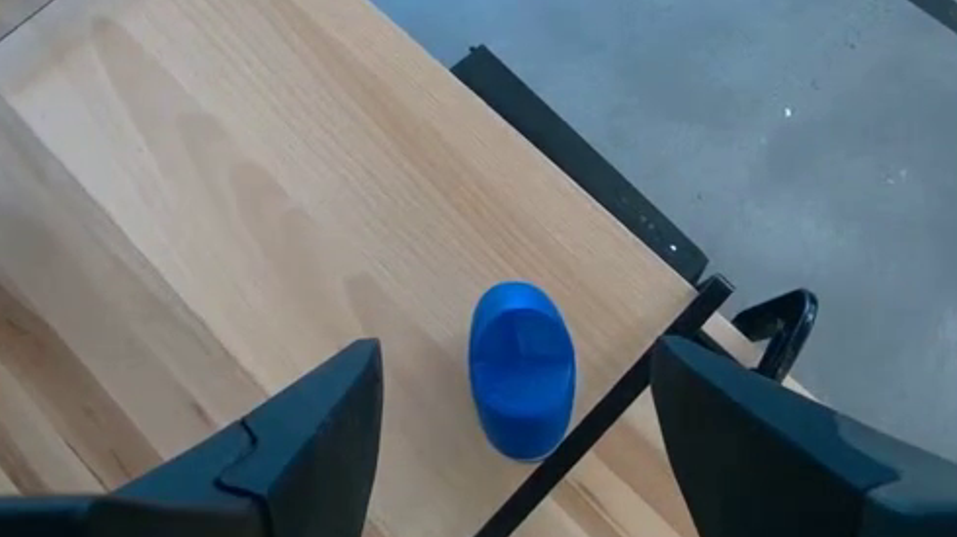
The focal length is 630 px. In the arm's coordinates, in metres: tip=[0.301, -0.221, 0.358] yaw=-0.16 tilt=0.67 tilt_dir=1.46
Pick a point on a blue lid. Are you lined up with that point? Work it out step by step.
Blue lid: at (522, 358)
Spot straight below the gripper: (510, 411)
Gap right in the picture ≈ 0.005 m
Gap up in the picture ≈ 0.020 m
Picture right, in the arm's axes = (cos(yaw), sin(yaw)) = (cos(-0.16), sin(-0.16)) = (0.987, -0.159)
Picture up, in the arm's axes = (-sin(yaw), cos(yaw)) = (0.159, 0.987)
Move = gap right × picture right + gap up × picture up = 0.005 × (0.987, -0.159) + 0.020 × (0.159, 0.987) = (0.008, 0.019) m
Target = tip + move = (0.301, -0.221) + (0.008, 0.019) = (0.309, -0.202) m
Length of the move = √(0.008² + 0.019²) = 0.021 m
Lined up (within 0.02 m)? 0.021 ≥ 0.02, so no
